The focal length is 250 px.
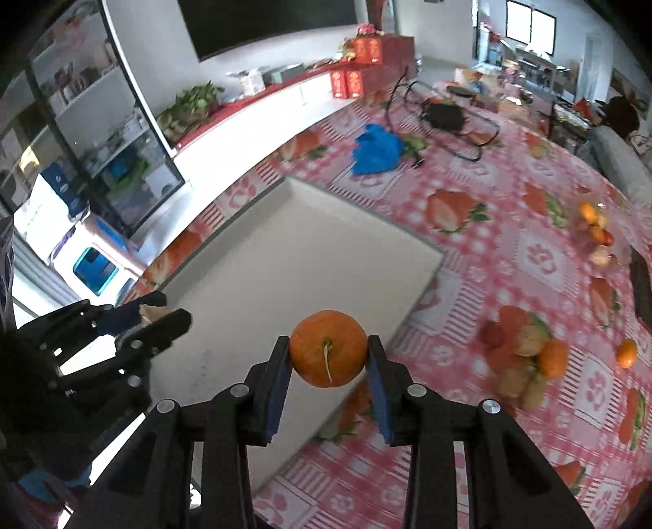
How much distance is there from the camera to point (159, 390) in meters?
0.20

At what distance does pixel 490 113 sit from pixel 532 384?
58.9 centimetres

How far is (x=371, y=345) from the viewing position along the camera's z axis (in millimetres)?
106

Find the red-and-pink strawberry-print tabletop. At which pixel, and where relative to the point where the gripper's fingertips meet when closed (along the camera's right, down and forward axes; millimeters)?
(509, 252), offset (204, -65, 101)

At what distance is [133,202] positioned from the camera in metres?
1.09

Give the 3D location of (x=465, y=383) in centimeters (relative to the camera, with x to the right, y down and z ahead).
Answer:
(11.4, 8.9, 17.4)

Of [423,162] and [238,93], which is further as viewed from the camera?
[238,93]

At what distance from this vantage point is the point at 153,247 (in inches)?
44.71

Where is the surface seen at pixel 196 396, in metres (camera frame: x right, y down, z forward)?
(-0.122, 0.110, 0.191)

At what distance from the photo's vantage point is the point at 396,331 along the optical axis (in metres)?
0.18

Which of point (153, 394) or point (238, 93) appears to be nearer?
point (153, 394)

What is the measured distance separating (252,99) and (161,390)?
1.78m

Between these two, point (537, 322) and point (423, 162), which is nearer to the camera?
point (537, 322)

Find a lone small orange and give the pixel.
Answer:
(626, 353)

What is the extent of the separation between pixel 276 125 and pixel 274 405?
197.4cm

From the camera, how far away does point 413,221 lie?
0.884 ft

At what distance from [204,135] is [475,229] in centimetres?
156.0

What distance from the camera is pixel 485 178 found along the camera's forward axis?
0.971 ft

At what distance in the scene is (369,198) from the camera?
0.30m
